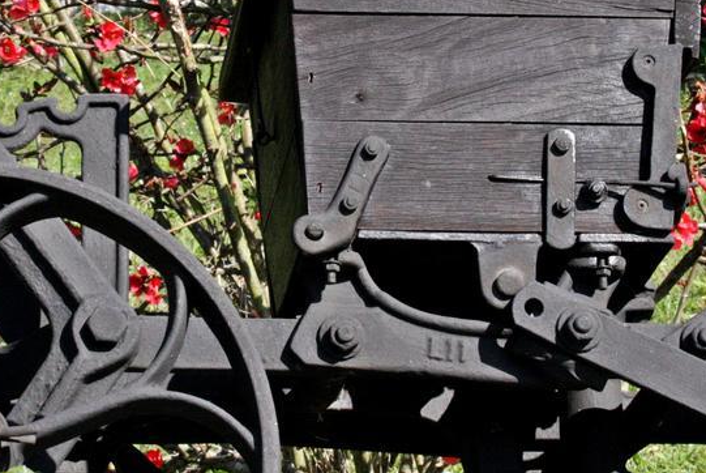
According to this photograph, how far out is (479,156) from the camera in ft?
7.35

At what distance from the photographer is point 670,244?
2281 mm

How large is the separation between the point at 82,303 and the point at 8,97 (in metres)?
7.20

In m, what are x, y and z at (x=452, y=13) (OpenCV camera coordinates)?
(0.16, -0.35, 2.26)

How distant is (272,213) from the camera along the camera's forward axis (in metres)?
2.72

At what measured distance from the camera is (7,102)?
8888 millimetres

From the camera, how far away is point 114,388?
6.97 ft

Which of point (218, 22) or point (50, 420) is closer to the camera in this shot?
point (50, 420)

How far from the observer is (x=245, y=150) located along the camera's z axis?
3.66 m

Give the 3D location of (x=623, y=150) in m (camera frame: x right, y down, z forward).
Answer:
(0.42, -0.13, 2.27)

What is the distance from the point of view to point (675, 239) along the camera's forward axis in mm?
3351

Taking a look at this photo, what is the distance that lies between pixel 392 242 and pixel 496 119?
0.83ft

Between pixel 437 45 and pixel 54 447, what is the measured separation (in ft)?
2.87

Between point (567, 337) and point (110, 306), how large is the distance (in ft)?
2.27

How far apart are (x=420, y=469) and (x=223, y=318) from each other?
4.95ft

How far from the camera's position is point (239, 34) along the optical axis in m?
2.74

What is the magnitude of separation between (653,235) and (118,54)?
6.14 ft

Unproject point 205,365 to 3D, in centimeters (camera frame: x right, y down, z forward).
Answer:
(-22, 20, 215)

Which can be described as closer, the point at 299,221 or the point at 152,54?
the point at 299,221

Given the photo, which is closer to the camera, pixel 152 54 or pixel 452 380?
pixel 452 380

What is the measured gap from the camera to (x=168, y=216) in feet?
12.6
